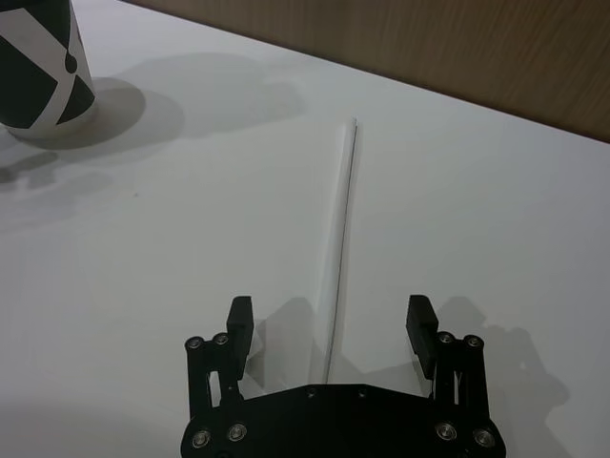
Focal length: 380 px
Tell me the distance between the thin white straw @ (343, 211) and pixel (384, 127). 10.0 centimetres
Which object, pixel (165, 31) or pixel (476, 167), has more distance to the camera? pixel (165, 31)
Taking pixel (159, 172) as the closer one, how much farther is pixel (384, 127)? 5.0 centimetres
